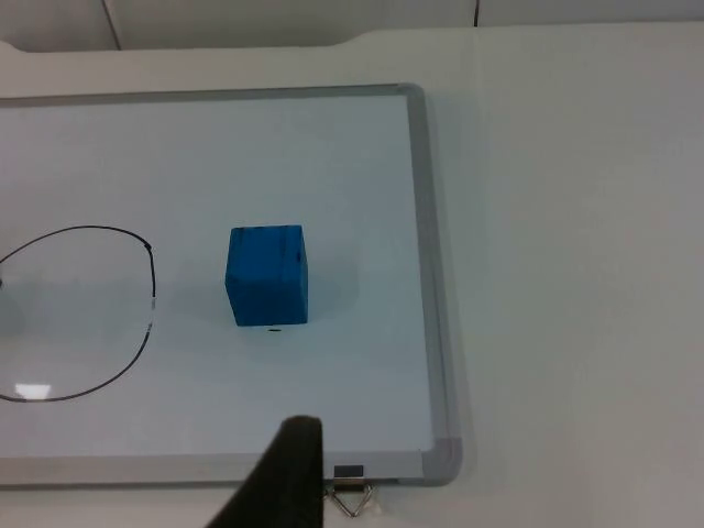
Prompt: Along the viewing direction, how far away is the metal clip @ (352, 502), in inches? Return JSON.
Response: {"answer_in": 15.2}

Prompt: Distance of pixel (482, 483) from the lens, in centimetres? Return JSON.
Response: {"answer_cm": 39.0}

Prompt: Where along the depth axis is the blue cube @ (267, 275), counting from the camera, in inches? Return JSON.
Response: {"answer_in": 16.7}

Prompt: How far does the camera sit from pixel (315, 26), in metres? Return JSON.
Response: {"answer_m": 0.732}

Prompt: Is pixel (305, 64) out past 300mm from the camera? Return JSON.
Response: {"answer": true}

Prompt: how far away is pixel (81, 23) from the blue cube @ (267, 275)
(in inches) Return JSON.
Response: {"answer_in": 19.1}

